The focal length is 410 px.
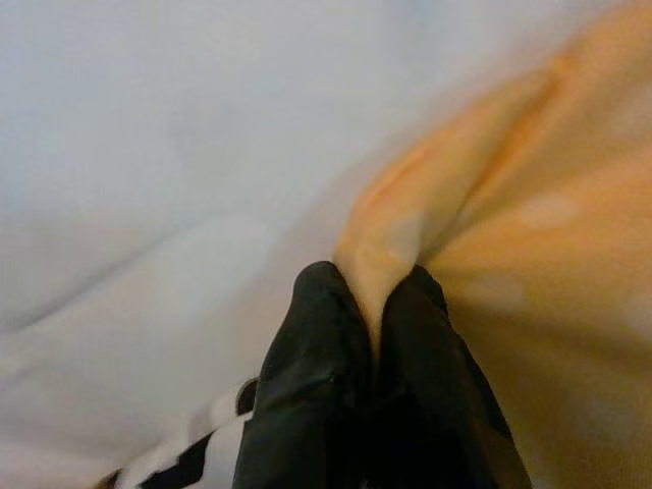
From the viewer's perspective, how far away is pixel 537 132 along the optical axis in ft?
0.259

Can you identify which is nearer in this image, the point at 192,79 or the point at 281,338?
the point at 281,338

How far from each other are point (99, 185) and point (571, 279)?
0.112m

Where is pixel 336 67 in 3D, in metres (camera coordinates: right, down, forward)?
(0.003, -0.041, 0.098)

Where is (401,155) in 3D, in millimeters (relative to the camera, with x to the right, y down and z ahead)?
(17, -19, 93)

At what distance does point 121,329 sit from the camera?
4.70 inches

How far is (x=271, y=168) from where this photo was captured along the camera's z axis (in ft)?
0.329

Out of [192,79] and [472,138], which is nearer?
[472,138]

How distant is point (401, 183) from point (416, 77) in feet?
0.089

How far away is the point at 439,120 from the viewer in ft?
0.291

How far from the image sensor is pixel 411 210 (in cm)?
7.8

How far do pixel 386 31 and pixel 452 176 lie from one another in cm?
4.1

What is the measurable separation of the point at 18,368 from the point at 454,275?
0.134 m

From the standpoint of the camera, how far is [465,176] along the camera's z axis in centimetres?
8.0

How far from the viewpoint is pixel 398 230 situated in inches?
3.02

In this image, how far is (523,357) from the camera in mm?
83

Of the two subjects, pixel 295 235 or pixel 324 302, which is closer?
pixel 324 302

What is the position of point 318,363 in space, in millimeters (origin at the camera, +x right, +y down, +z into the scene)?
(-1, 18, 61)

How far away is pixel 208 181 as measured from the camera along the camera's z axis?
0.102 meters

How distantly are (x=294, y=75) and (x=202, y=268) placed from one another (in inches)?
2.15

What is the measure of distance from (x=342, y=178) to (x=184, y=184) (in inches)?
1.55
